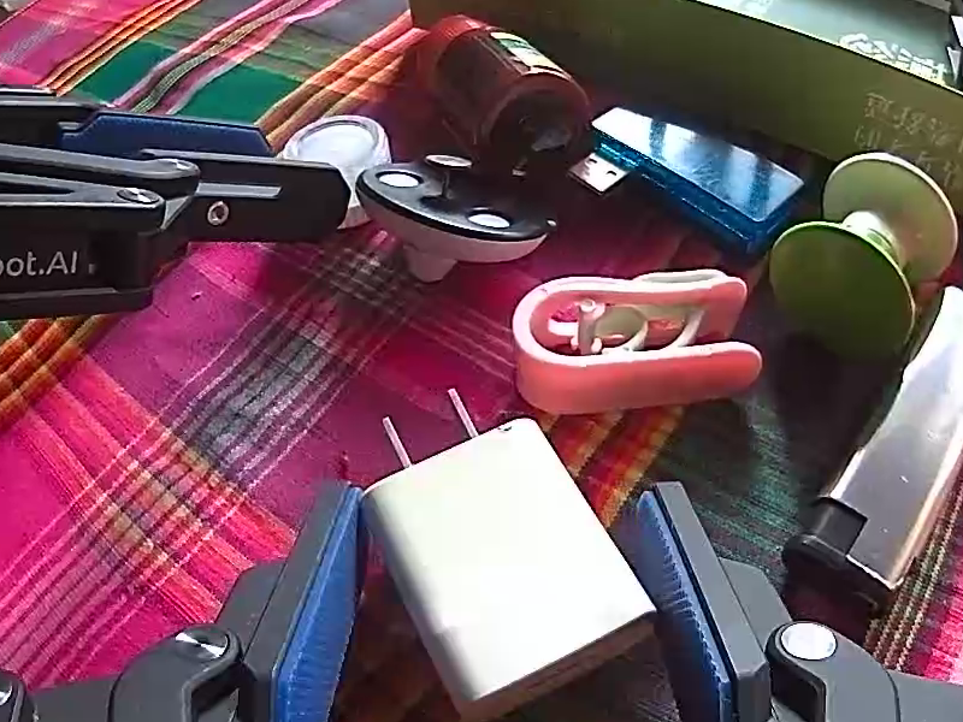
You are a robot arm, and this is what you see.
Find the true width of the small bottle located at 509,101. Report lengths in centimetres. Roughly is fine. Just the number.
3
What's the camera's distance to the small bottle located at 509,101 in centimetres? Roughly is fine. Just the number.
16
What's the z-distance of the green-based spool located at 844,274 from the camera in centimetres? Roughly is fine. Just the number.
13
